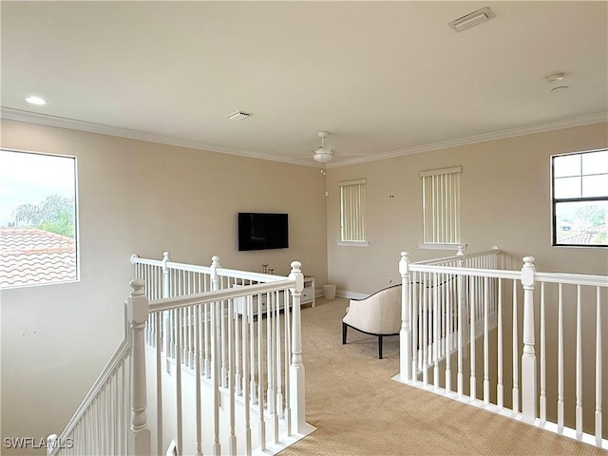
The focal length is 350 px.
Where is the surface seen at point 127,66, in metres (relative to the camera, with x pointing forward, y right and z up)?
(2.68, -1.37, 1.25)

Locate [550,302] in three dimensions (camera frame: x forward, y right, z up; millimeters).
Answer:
(4496, 3208, -970)

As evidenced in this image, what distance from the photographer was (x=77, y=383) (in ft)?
13.1

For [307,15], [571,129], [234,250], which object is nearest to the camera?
[307,15]

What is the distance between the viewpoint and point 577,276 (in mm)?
2297

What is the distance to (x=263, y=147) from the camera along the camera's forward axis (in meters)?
5.55

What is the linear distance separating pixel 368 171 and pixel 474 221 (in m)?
2.08

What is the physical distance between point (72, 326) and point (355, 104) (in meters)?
4.05

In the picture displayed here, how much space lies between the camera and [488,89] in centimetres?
326

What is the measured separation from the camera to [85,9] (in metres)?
1.98

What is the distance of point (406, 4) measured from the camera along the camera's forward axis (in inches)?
77.6

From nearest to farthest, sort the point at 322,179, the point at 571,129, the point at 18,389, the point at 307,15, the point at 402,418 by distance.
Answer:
the point at 307,15, the point at 402,418, the point at 18,389, the point at 571,129, the point at 322,179

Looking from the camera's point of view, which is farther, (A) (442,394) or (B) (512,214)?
(B) (512,214)

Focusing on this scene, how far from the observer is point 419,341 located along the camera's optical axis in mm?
3363

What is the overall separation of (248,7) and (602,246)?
185 inches

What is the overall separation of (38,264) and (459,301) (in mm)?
4367

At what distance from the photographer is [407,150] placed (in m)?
5.81

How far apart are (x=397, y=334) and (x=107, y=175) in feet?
13.2

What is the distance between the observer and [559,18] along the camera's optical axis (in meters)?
2.13

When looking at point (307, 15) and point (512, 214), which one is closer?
point (307, 15)

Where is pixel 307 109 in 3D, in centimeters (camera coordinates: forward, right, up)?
(374, 4, 128)

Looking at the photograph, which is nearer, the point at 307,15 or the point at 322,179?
the point at 307,15

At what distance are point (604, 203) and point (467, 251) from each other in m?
1.71
